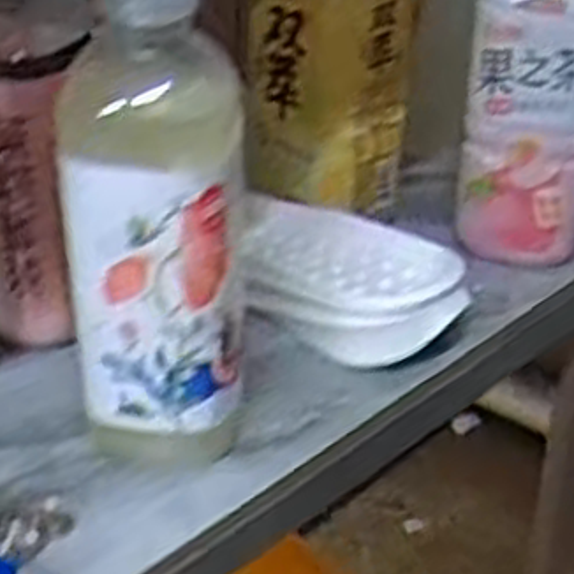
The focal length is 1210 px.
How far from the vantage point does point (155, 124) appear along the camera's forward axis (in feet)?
1.71

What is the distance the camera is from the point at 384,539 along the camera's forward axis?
1.94 metres

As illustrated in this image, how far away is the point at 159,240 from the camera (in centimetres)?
50.9

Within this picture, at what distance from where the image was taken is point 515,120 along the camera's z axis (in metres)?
0.70

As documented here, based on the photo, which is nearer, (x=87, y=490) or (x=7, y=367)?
(x=87, y=490)

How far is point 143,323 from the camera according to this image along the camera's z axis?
1.752ft

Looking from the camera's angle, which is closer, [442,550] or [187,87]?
[187,87]

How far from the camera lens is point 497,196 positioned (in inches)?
28.53

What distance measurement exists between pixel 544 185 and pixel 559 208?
2.7cm

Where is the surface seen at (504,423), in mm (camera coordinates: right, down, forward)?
(383, 239, 2097)

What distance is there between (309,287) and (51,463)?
0.17 metres

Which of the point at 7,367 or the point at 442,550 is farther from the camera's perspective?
the point at 442,550

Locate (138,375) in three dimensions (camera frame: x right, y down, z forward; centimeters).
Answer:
(-6.7, 4.0, 54.9)

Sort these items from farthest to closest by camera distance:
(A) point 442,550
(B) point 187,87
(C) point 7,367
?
(A) point 442,550 → (C) point 7,367 → (B) point 187,87

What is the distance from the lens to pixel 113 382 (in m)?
0.55

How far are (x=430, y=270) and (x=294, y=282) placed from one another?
0.245 ft

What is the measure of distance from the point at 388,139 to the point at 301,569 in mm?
488

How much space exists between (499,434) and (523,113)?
4.760 ft

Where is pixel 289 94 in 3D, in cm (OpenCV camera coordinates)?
(0.2, -11.4, 73.3)

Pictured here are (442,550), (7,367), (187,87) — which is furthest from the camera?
(442,550)

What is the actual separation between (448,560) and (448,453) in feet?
0.66

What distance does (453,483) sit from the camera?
1977 millimetres

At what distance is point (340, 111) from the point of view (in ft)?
2.37
